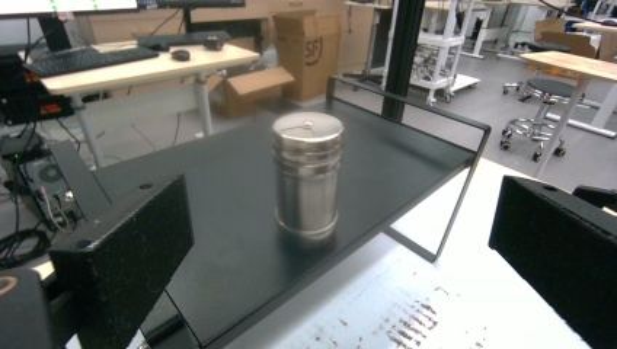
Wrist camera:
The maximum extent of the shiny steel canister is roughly eight centimetres.
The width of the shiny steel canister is four centimetres.
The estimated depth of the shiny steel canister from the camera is seventeen centimetres.
